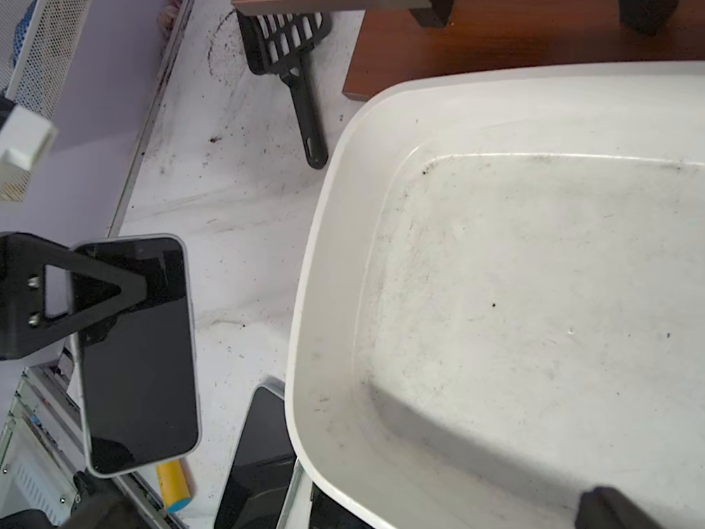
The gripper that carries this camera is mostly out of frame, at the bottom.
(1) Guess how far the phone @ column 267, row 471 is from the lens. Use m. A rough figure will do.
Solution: 0.45m
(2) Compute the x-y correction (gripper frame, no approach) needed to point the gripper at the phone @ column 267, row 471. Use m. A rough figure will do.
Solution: Left by 0.08m, down by 0.29m
